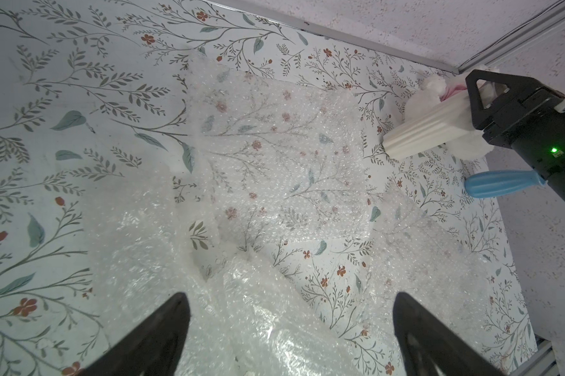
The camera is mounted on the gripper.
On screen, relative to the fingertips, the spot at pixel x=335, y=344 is lower.
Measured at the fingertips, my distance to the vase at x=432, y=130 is 0.364 meters.
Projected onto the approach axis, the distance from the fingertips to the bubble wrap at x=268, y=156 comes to 0.249 meters.
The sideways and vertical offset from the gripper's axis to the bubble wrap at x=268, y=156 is 0.040 meters to the left and 0.030 meters down.
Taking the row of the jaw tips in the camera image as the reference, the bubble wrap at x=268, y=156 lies above it.
